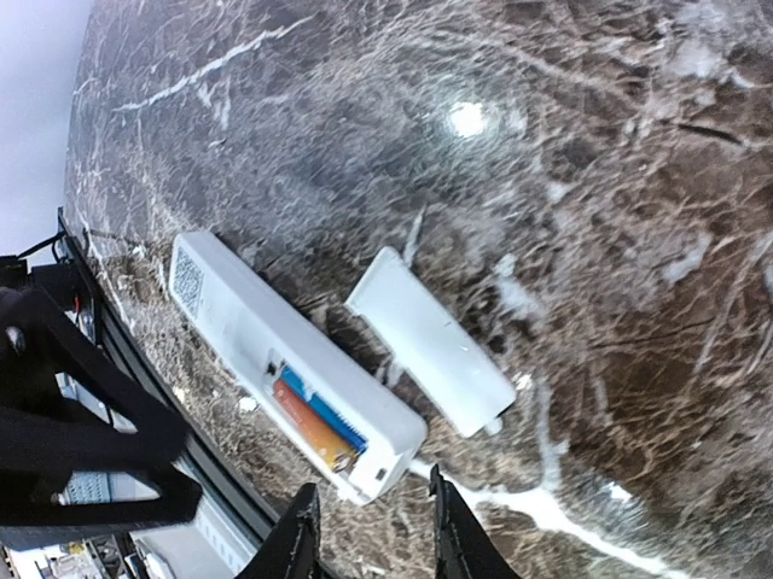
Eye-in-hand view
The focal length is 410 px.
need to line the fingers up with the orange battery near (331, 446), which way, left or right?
left
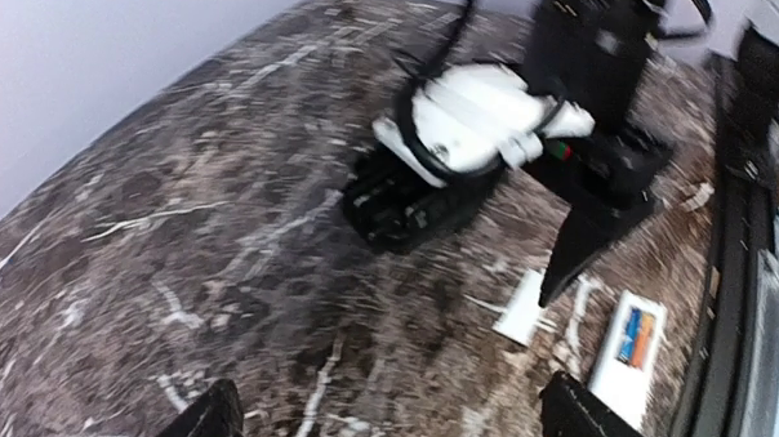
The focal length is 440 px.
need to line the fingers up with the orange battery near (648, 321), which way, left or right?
right
